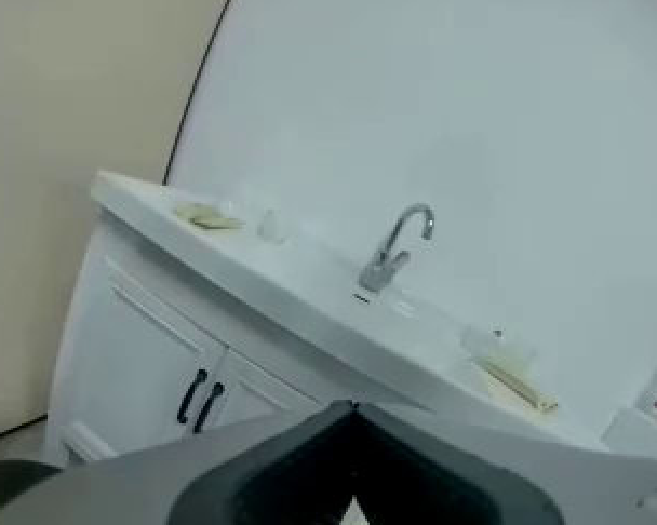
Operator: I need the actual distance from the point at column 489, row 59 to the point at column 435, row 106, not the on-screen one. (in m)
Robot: approximately 0.232 meters
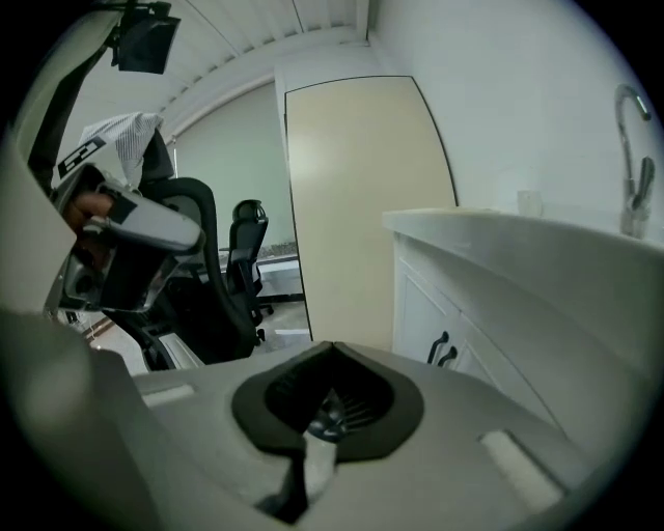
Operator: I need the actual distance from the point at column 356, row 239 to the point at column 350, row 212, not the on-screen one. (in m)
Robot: approximately 0.143 meters
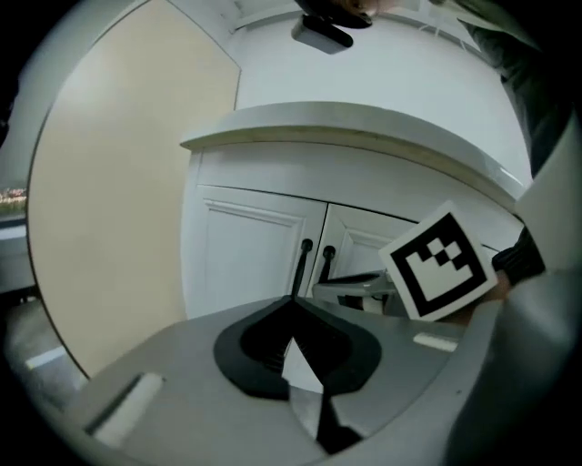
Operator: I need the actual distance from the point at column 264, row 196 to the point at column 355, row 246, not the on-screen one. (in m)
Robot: approximately 0.170 meters
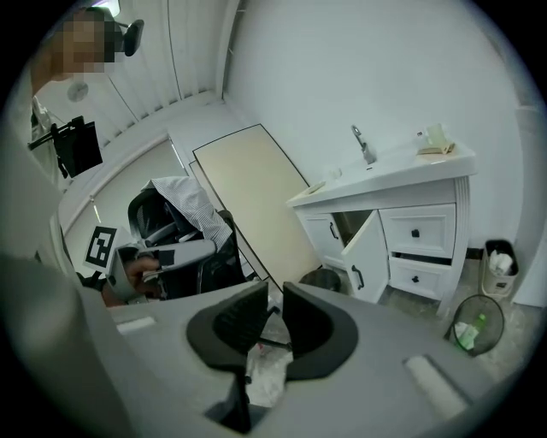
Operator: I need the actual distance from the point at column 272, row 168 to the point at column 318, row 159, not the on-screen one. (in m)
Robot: approximately 0.496 meters
